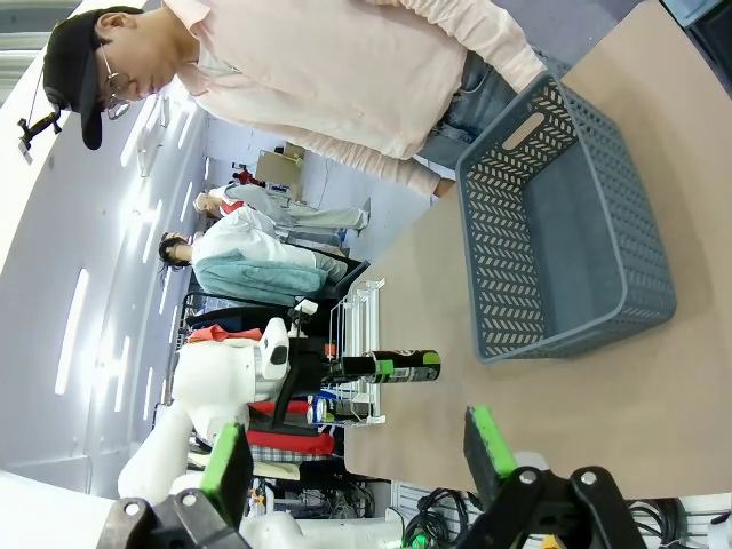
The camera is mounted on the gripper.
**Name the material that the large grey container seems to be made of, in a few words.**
Moulded plastic

**I'd like the distance from the camera to point (241, 366).**
approx. 0.55 metres

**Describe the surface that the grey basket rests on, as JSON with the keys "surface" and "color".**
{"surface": "tabletop", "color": "tan"}

**Is point (105, 453) more in the foreground than point (85, 474)?**
no

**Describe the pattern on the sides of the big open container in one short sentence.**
Its sides have a woven-looking pattern of small slanted holes.

**Next: point (89, 317) or point (243, 358), which is closer to the camera?**
point (243, 358)

**What's the z-distance of the basket seen at (572, 287) from the camera?**
approx. 0.50 metres

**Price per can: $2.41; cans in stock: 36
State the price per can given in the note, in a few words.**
$2.41 per can

